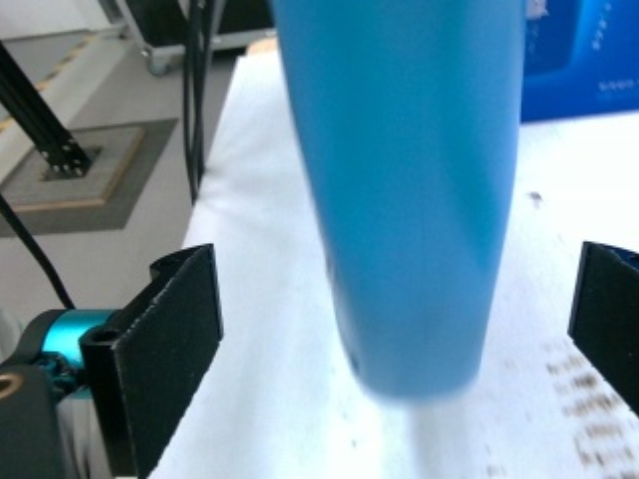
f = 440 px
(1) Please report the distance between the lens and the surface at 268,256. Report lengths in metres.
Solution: about 0.304 metres
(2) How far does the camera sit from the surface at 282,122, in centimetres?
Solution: about 41.6 centimetres
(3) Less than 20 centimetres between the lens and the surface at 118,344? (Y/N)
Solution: Y
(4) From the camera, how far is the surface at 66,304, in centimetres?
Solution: about 59.2 centimetres
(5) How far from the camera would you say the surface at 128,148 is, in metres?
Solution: about 1.841 metres
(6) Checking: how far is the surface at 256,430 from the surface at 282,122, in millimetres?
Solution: about 283 millimetres
